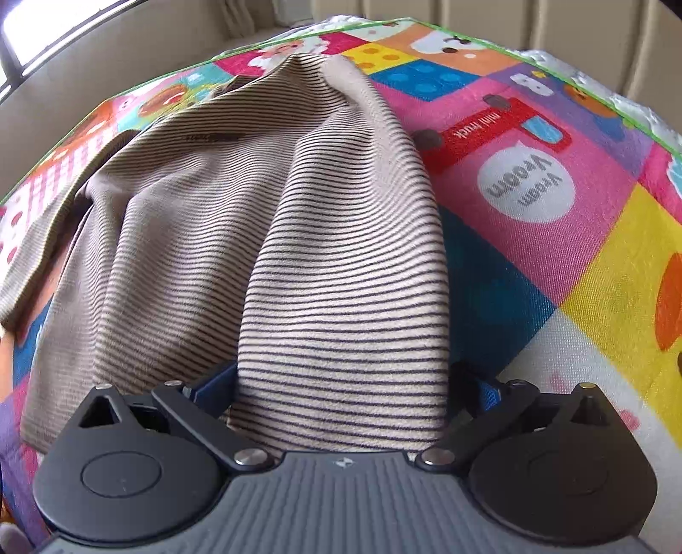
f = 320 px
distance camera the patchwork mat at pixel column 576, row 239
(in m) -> I'd estimate 0.161 m.
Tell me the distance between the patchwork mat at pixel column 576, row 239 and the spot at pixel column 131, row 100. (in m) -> About 0.646 m, straight-line.
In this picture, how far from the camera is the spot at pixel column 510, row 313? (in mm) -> 146 mm or so.
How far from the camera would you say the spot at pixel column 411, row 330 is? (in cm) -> I'd estimate 9.6 cm.
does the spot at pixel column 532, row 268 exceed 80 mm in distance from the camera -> Yes
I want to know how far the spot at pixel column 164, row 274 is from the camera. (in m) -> Maybe 0.142 m.
